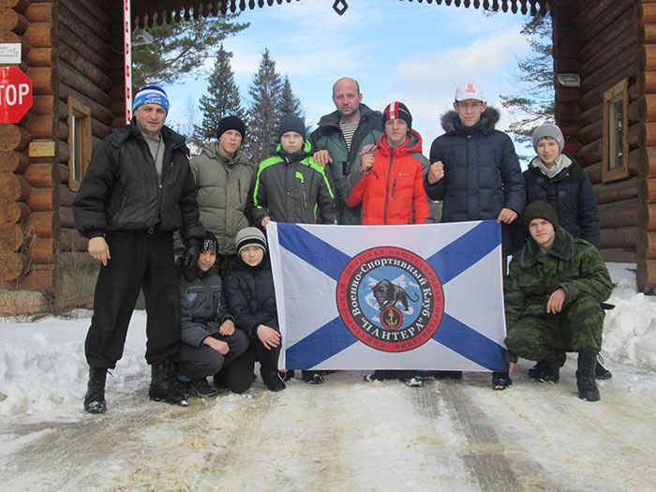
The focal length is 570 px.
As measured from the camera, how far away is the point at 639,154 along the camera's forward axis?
6.79 m

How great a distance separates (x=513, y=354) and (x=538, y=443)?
3.97 ft

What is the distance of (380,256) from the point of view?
4.21 m

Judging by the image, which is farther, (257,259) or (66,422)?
(257,259)

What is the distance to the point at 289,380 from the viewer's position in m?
4.27

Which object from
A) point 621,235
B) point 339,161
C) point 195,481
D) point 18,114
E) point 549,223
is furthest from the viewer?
point 621,235

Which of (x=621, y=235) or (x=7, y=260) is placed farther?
(x=621, y=235)

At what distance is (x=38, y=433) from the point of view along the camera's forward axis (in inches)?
117

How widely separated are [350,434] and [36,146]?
17.8 feet

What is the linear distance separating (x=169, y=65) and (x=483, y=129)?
19.0m

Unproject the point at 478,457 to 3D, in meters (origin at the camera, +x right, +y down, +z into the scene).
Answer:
(0.69, 0.97, 2.61)

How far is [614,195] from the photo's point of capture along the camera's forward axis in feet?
28.0

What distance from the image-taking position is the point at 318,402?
3617mm

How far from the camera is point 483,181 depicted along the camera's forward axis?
14.0ft

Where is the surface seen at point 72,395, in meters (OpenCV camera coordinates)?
(-1.62, 0.95, 3.60)

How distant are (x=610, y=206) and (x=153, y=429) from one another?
789cm

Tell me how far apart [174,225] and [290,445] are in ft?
5.26

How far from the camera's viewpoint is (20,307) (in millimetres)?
6234

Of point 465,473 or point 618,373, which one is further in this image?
point 618,373

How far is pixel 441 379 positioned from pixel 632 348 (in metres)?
1.84

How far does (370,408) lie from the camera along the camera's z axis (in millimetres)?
3414

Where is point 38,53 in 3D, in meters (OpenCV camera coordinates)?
(-3.35, -2.23, 6.60)

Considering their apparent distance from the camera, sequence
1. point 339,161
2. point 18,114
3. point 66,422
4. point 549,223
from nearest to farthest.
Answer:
1. point 66,422
2. point 549,223
3. point 339,161
4. point 18,114
